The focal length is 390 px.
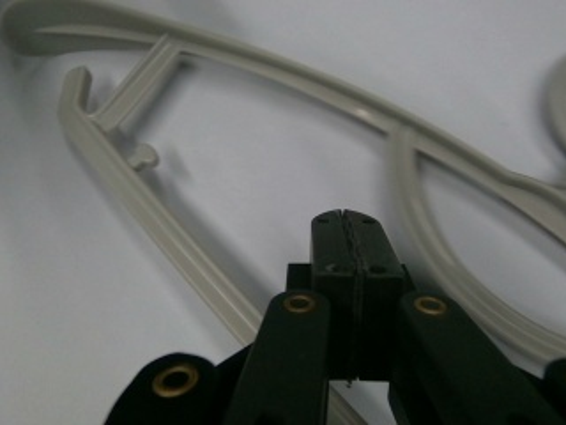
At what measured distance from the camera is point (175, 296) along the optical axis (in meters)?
0.139

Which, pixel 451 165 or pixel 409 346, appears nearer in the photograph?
pixel 409 346

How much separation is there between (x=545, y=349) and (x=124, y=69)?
19.8 centimetres

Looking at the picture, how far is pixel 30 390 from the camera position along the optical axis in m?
0.134

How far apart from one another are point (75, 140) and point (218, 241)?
3.14 inches

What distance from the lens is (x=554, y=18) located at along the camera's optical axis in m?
0.166

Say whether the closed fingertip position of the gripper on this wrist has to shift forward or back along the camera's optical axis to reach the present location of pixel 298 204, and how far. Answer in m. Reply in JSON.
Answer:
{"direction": "forward", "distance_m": 0.035}

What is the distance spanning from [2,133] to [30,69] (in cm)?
3.7

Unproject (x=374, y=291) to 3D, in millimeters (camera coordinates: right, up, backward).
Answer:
(17, -15, -72)

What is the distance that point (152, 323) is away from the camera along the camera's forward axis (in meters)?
0.137

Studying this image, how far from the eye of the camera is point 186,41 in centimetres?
18.1

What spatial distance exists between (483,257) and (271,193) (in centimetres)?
8.0

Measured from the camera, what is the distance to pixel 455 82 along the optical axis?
6.27 inches

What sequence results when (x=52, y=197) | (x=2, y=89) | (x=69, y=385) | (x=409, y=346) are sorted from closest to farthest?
(x=409, y=346)
(x=69, y=385)
(x=52, y=197)
(x=2, y=89)

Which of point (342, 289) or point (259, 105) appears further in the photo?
point (259, 105)

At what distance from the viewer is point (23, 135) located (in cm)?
17.9

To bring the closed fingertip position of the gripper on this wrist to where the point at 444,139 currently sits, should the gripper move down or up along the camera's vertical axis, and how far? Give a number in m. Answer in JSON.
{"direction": "up", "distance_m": 0.034}

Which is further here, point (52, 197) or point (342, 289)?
point (52, 197)

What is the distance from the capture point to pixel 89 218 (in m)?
0.157

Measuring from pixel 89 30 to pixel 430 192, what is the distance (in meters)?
0.177

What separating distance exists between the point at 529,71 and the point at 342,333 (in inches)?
5.92

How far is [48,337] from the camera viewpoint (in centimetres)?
14.0

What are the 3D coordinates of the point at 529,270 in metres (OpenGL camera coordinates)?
(0.084, -0.020, -0.126)

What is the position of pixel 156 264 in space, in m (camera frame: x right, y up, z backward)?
(-0.047, -0.019, -0.145)

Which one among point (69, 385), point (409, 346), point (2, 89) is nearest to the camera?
point (409, 346)

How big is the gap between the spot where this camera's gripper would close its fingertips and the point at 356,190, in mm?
39

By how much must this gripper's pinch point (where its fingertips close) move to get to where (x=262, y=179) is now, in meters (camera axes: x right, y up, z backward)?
(-0.023, 0.019, -0.041)
